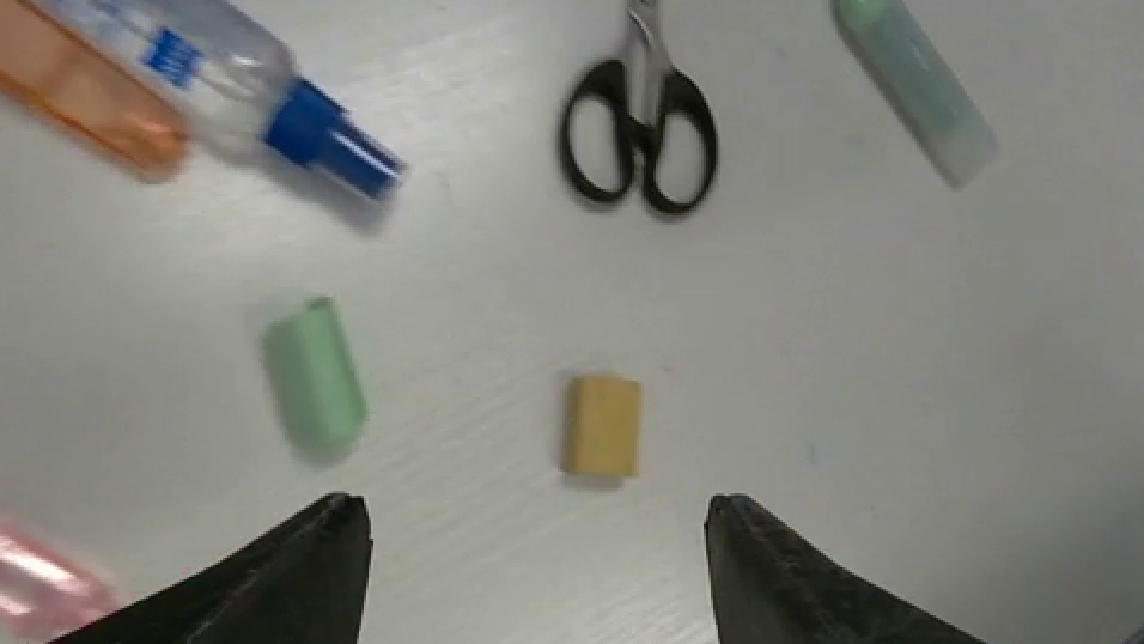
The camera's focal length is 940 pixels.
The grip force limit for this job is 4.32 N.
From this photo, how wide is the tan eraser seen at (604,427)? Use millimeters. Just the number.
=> 24
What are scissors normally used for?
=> They are normally used for cutting things such as paper, string or tape.
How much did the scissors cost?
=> Can't tell from the photo.
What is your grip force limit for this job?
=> 4.32 N.
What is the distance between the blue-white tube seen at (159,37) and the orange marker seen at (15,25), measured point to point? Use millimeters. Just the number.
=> 41
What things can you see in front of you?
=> I can see black-handled scissors, a clear bottle with a blue cap, a tan block, a small green object, a long pale green object, an orange object and a pink object.
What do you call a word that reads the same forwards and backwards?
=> A word that reads the same in both directions is called a palindrome.
